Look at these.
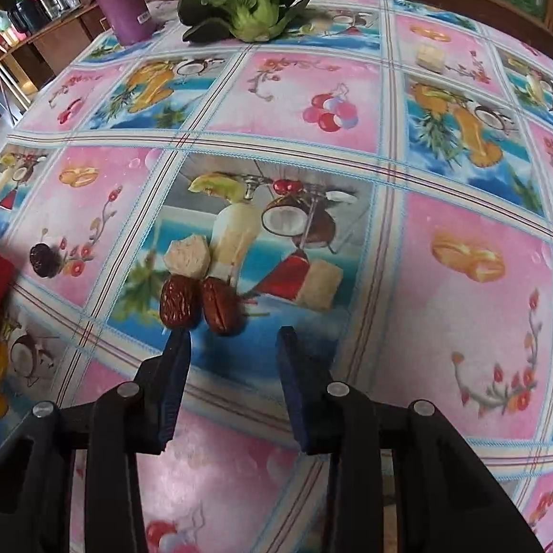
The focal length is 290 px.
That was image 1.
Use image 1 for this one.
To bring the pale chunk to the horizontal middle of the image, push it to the right.
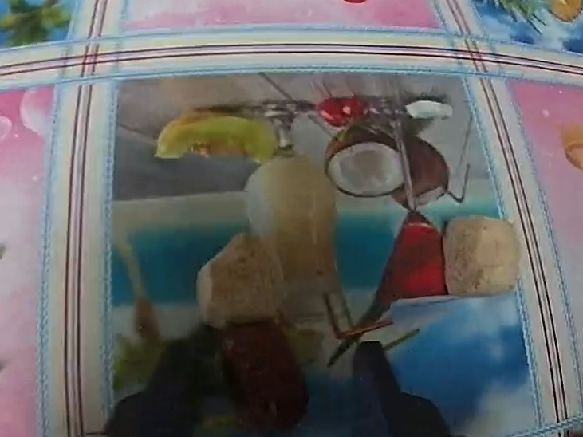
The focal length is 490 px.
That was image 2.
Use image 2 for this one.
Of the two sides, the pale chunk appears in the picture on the right.
